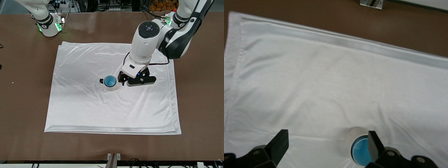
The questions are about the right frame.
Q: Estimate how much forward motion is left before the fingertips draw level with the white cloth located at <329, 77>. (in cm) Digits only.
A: 29.2
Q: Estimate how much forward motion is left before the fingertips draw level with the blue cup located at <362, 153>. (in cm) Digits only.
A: 19.2
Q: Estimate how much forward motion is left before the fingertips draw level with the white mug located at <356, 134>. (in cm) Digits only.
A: 23.2
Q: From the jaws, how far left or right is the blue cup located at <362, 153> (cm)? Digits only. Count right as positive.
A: 7.9
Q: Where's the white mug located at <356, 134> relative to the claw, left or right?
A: right
